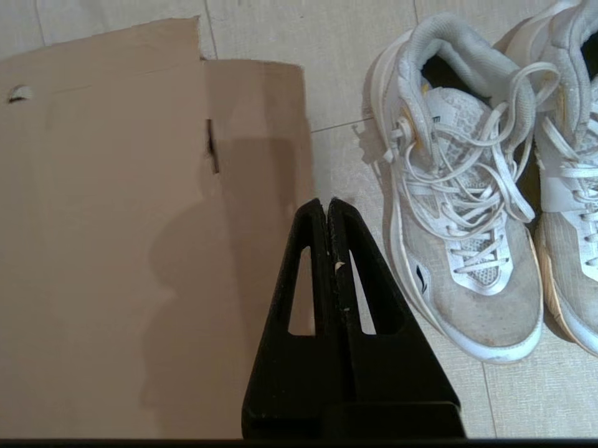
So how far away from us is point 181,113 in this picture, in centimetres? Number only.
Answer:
29.9
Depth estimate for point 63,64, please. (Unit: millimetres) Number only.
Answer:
315
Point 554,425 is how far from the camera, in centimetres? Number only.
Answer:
38.9
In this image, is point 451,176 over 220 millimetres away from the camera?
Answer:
yes
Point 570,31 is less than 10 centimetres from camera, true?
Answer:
no
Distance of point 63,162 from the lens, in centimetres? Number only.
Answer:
31.9
